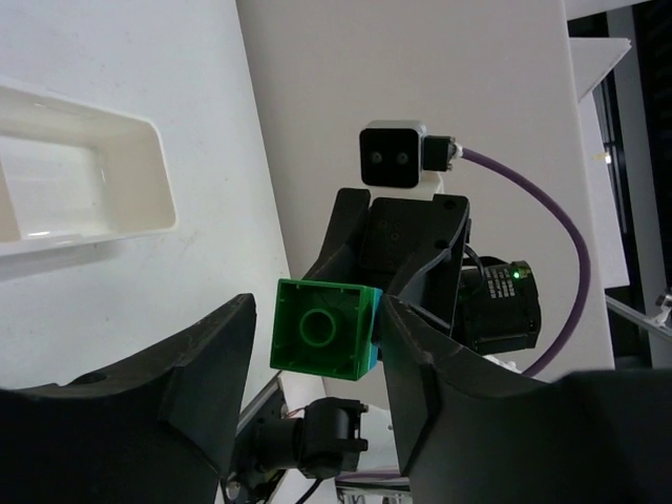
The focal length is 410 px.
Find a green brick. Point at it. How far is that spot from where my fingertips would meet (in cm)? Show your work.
Where the fingertips would meet: at (322, 302), depth ≈ 14.9 cm
Green brick: at (316, 338), depth ≈ 14.8 cm
Forward = object depth - fingertip depth = 14.8 - 14.9 = -0.1 cm
Right of the fingertips ≈ -0.2 cm
Down from the fingertips ≈ 1.3 cm
Straight-line distance = √(forward² + right² + down²) = √((-0.1)² + (-0.2)² + 1.3²) = 1.3 cm
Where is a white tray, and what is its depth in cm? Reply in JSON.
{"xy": [159, 179], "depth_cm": 35.9}
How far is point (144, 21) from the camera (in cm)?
45.8
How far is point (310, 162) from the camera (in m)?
0.78
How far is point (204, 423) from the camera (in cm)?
8.8
